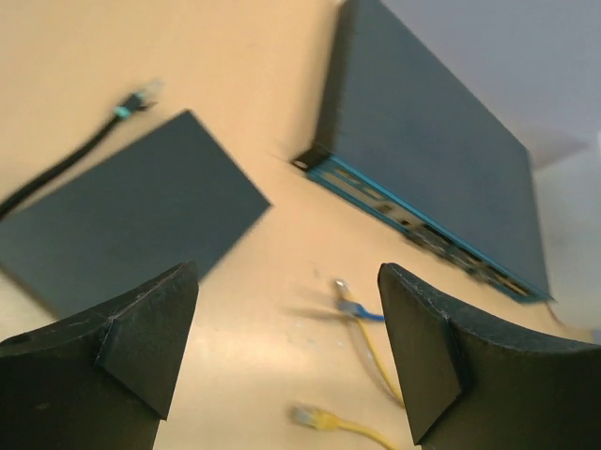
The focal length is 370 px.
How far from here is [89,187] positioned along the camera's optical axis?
218 millimetres

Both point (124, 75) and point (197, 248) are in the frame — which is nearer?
point (197, 248)

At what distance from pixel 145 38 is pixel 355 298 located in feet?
0.952

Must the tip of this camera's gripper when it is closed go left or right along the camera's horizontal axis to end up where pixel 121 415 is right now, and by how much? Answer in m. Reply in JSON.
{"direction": "left", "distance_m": 0.038}

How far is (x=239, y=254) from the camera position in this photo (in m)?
0.293

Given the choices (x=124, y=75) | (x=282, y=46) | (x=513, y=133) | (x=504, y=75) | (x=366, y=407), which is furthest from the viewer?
(x=513, y=133)

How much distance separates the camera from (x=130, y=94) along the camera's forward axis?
0.900ft

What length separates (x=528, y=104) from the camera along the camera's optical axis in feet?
2.064

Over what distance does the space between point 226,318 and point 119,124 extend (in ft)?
0.528

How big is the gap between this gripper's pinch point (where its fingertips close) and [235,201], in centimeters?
13.9

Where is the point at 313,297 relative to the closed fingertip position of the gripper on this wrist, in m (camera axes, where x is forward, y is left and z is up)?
(0.175, -0.015, -0.043)

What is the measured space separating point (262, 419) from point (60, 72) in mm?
281

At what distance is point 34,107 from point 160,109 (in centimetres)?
8.2

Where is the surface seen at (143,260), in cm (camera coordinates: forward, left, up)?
(22.4, 9.8, -1.8)

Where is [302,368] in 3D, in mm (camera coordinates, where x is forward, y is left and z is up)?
(297, 0, -112)

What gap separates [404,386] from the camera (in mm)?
116

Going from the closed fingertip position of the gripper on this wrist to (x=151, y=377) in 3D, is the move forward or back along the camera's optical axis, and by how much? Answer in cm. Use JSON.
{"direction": "back", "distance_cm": 4.5}

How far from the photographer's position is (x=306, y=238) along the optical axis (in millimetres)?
340

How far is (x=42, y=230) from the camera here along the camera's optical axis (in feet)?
0.649

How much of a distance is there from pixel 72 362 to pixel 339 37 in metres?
0.449

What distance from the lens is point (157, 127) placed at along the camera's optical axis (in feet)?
0.838

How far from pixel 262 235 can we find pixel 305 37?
0.258 m

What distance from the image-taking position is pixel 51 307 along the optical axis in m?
0.190

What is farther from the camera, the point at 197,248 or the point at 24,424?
the point at 197,248

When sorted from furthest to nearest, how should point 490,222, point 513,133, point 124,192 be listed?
point 513,133 > point 490,222 > point 124,192

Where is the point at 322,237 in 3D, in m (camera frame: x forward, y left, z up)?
(0.352, -0.019, -0.007)

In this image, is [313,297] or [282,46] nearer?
[313,297]
